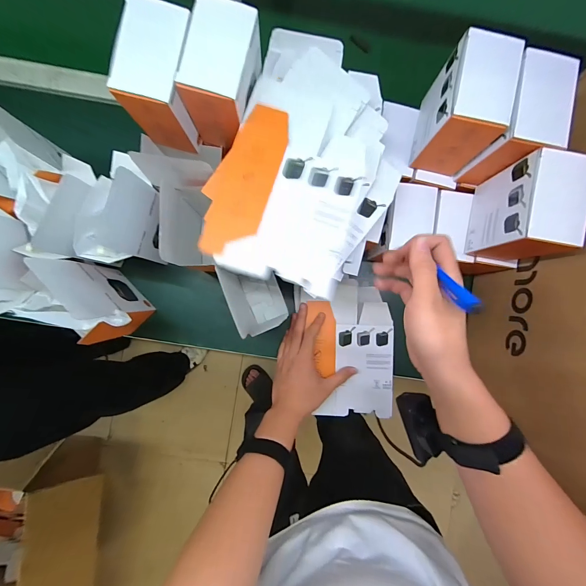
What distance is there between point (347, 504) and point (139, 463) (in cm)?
119.5

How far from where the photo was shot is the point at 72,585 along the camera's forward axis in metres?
0.951

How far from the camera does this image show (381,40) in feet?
1.800

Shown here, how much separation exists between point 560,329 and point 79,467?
1.631m

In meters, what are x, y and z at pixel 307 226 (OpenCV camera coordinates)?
(0.017, -0.075, 0.342)

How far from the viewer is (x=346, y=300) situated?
1.668 feet

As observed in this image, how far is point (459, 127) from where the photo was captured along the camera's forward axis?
32.3 cm

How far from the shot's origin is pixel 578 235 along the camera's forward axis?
1.047 ft

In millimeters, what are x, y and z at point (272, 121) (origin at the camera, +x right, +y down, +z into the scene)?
(-23, -198, 350)

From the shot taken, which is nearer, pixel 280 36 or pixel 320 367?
pixel 280 36

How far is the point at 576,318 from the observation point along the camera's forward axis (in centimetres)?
34.2

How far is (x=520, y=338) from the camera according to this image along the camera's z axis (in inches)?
15.71

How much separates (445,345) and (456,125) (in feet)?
0.790

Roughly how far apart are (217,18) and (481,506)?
0.537 m

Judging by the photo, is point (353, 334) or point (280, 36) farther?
point (353, 334)

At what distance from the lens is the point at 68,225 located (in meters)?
0.365

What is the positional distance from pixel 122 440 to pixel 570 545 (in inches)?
57.04

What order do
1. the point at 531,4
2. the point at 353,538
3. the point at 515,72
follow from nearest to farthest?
the point at 515,72, the point at 353,538, the point at 531,4

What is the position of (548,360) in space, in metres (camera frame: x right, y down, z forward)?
(0.321, 0.086, 0.367)

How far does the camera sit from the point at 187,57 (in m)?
0.309

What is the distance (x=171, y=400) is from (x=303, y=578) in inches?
41.38

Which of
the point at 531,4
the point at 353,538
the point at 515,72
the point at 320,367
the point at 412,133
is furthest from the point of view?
the point at 531,4

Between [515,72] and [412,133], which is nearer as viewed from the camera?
[515,72]
